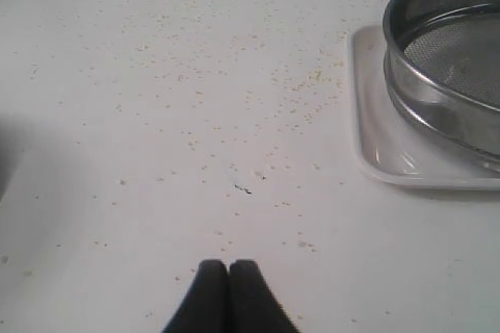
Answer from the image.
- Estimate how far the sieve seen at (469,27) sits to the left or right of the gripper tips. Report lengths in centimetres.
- It comes to 20 centimetres right.
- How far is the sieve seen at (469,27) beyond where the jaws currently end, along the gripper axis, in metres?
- The sieve seen at (469,27): 0.32 metres.
